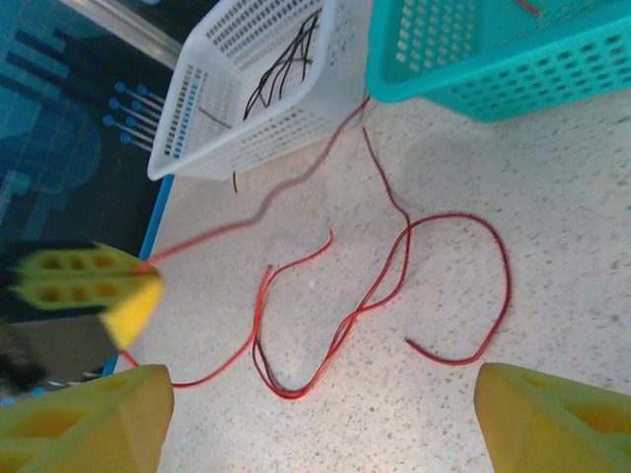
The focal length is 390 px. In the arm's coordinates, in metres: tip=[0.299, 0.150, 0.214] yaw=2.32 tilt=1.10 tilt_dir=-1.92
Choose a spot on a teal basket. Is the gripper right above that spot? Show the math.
Teal basket: at (489, 59)
Going straight down, the gripper lands at: (554, 408)
Gap right in the image ~ 0.039 m, after correcting for the viewing angle (in raw pixels, the point is left of the landing spot)
Gap up in the image ~ 0.166 m
Image right, in the arm's axes = (cos(yaw), sin(yaw)) = (cos(2.32), sin(2.32)) = (-0.681, 0.732)
Image up, in the arm's axes = (-sin(yaw), cos(yaw)) = (-0.732, -0.681)
Move = gap right * image right + gap up * image up = 0.039 * (-0.681, 0.732) + 0.166 * (-0.732, -0.681) = (-0.148, -0.084) m
New position = tip + move = (0.299, 0.150) + (-0.148, -0.084) = (0.151, 0.066) m
Distance to move = sqrt((-0.148)**2 + (-0.084)**2) = 0.170 m
Lined up (within 0.02 m)? 0.170 >= 0.02, so no
